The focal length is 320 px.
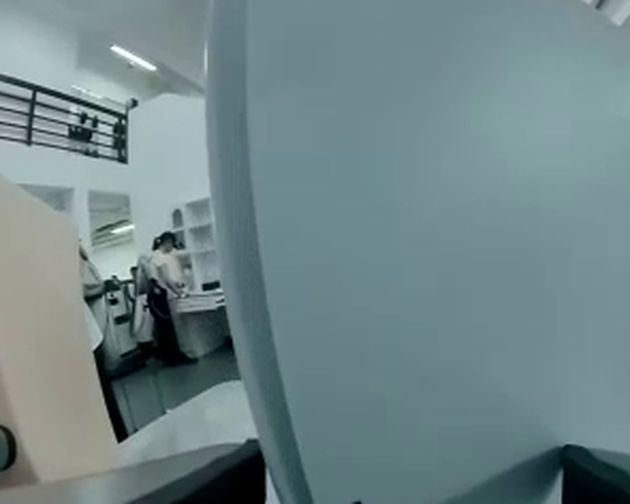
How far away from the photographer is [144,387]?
117.47 inches

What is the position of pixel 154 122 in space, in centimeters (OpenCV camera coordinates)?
(-235.9, -185.6, 463.2)

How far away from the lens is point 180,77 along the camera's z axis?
646.2 cm

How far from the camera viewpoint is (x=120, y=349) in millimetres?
3496

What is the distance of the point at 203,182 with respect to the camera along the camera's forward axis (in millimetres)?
4229

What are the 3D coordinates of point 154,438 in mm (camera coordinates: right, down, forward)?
(-270, 282, 466)

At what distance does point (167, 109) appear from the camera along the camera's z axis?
178.82 inches

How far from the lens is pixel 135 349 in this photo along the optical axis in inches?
146.35

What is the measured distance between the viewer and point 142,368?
11.996 ft

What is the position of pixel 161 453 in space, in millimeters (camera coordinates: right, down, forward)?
(-238, 278, 419)

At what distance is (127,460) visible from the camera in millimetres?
407

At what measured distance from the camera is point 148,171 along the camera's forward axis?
15.137 feet
